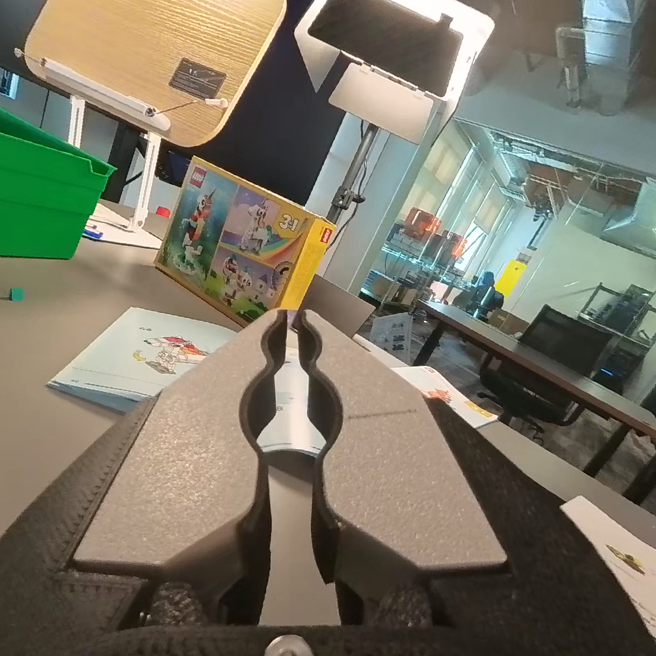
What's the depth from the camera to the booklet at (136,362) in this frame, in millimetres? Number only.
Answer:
298
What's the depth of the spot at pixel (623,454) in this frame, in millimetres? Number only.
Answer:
4927
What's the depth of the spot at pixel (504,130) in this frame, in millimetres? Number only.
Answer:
4999
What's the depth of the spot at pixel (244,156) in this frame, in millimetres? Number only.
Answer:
2029
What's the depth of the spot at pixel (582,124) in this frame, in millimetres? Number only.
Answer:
4679
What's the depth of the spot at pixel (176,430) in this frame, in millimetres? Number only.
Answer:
85
